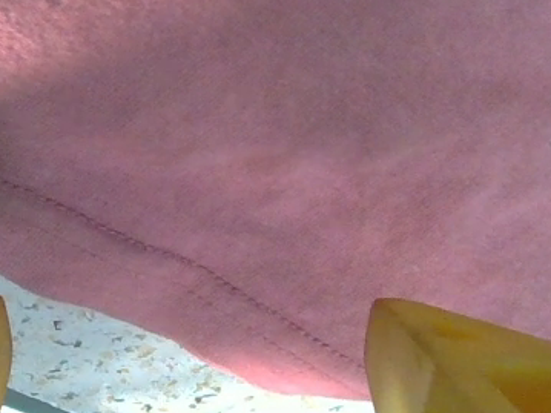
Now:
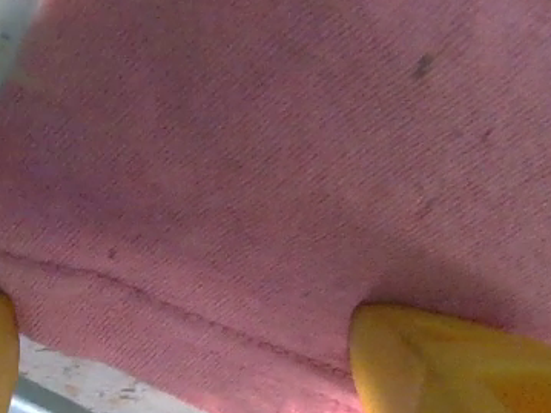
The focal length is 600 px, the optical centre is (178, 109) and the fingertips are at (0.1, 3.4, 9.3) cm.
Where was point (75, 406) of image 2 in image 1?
[13, 391]
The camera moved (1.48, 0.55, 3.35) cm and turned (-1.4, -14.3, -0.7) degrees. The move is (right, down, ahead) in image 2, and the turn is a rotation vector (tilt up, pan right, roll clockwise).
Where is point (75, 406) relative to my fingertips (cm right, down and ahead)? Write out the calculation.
In image 1: (13, 391)
Lens distortion: small
Without the rotation = (13, 391) rotated by (1.4, 14.3, 0.7) degrees = (164, 362)
Parallax in x = 164 - 75 = 89 px
Pixels from centre = 164 - 178 = -14 px
Depth = (focal length * move right - pixels from centre * move ahead) / parallax = (600 * 1.48 - (-14) * 3.35) / 89 = (888 - (-46.9)) / 89 = 934.9 / 89 = 10.5 cm
Right of the camera = (x - centre x) * depth / focal length = (75 - 178) * 10.5 / 600 = -1.8 cm
Down from the camera = (y - centre y) * depth / focal length = (406 - 109) * 10.5 / 600 = 5.2 cm
Offset = (right, down, depth) - fingertips = (-1.8, 5.2, 10.5) - (0.1, 3.4, 9.3) = (-1.9, 1.8, 1.2) cm
Between the fingers? no
